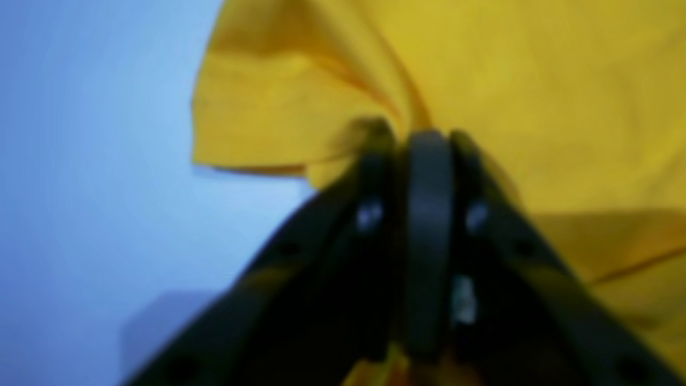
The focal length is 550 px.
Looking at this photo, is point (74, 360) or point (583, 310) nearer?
point (583, 310)

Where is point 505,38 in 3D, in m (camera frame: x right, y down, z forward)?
(0.039, -0.037, 0.128)

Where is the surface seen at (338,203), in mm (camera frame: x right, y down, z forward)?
(0, 2, 96)

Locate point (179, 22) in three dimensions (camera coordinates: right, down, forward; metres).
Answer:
(-0.038, -0.040, 0.136)

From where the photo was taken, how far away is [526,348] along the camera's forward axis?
0.251 ft

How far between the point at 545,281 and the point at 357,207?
0.04 metres

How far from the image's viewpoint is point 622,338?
0.209ft

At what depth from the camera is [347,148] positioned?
0.428 ft

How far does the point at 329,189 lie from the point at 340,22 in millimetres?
48

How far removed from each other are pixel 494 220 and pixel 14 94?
122 millimetres

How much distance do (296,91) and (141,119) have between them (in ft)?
0.12

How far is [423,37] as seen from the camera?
0.13 meters

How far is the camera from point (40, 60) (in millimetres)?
143

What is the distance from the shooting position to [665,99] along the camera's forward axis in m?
0.12

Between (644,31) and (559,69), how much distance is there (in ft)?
0.07

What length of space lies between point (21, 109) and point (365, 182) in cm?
9.6

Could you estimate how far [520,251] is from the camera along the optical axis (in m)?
0.08

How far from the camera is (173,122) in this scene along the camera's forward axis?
137 mm

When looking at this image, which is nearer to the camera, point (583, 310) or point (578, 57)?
point (583, 310)

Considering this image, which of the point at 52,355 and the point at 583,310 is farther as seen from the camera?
the point at 52,355

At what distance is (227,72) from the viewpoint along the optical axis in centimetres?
13.5
